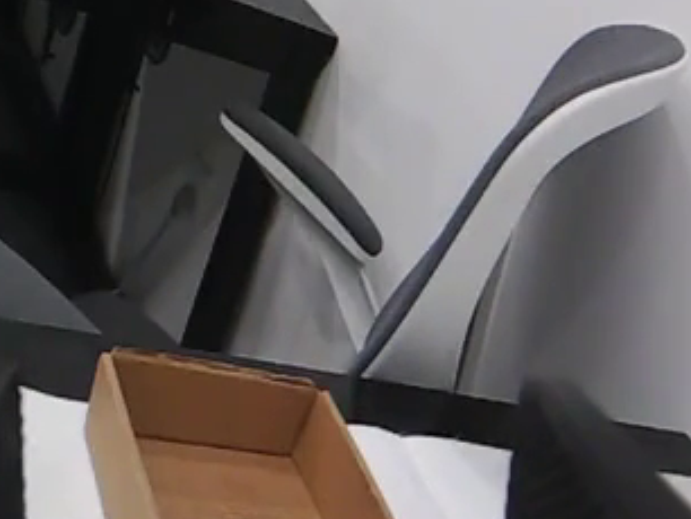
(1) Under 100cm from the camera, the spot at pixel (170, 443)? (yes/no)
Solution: yes
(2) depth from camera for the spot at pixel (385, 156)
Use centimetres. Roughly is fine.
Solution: 104cm
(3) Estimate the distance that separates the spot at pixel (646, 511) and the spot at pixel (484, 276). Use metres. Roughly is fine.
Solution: 0.57m
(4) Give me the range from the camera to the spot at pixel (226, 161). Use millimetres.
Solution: 1154mm
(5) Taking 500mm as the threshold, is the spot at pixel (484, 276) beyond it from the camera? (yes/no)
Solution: yes
